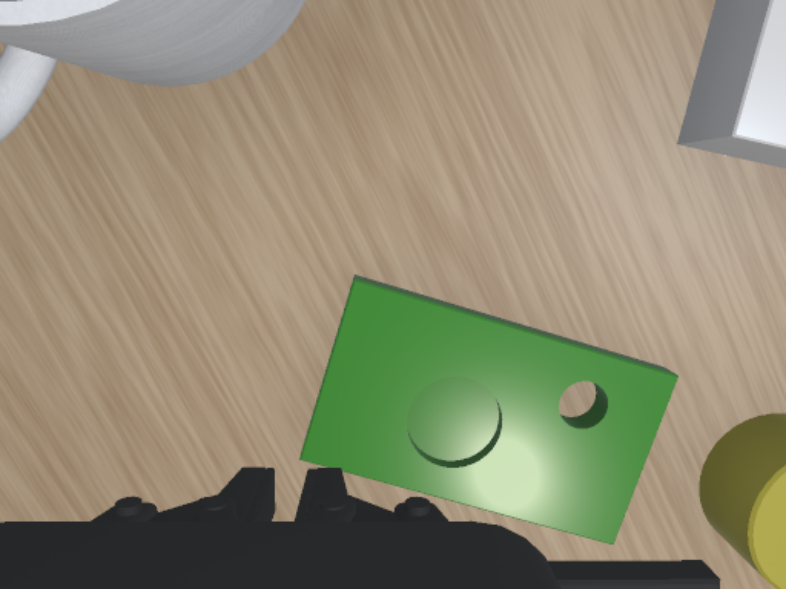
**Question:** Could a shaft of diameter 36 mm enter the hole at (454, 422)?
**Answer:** no

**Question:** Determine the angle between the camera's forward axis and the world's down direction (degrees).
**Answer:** approximately 10 degrees

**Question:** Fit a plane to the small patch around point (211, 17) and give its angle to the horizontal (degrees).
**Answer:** approximately 87 degrees

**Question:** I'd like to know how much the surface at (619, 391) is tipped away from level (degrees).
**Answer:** approximately 0 degrees

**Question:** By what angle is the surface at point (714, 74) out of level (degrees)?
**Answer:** approximately 90 degrees

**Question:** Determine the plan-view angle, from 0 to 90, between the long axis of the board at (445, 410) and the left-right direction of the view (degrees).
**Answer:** approximately 17 degrees

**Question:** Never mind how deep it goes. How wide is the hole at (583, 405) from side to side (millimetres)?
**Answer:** approximately 13 mm

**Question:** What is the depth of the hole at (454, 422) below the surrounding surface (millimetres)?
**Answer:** approximately 5 mm

